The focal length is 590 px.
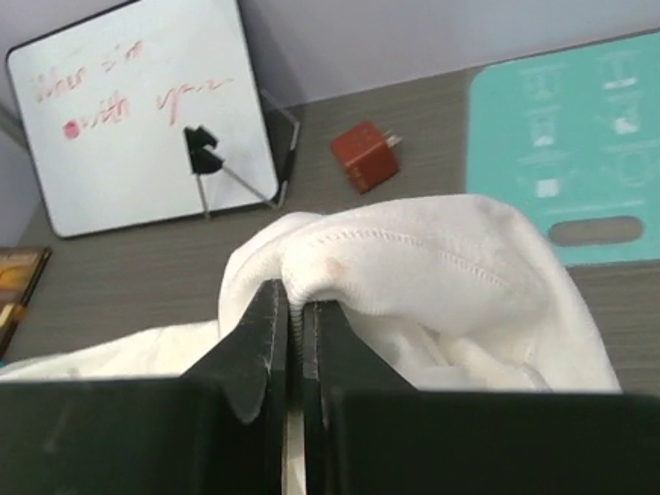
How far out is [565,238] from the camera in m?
0.583

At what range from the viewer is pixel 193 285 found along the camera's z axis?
74.7cm

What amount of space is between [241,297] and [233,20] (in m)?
0.642

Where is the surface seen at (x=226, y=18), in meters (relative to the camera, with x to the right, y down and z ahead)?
(-0.127, -0.279, 0.708)

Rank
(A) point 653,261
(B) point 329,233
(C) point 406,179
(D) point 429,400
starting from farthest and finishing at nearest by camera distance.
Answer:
(C) point 406,179
(A) point 653,261
(B) point 329,233
(D) point 429,400

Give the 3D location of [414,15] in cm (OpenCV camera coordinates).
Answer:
(10.3, -28.4, 71.9)

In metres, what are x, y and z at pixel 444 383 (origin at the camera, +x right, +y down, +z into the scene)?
(0.027, 0.033, 0.144)

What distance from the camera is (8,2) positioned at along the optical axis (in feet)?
2.572

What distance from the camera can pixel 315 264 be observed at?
128 millimetres

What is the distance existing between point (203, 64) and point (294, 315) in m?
0.674

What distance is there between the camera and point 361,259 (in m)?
0.132

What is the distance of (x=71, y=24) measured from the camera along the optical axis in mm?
798

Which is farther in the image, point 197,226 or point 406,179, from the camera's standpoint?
point 197,226

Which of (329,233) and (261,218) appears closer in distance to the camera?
(329,233)

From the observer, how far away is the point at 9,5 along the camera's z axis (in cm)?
78.6

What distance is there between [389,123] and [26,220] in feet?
2.154

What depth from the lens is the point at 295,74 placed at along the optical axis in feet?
2.697

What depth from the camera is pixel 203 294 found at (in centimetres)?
73.2

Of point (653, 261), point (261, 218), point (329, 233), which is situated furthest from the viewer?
point (261, 218)

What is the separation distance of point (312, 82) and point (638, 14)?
0.410 meters

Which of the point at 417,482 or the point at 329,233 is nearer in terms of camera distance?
the point at 417,482

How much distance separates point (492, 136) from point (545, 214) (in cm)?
12.9

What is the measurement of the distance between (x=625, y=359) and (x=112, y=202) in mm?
679
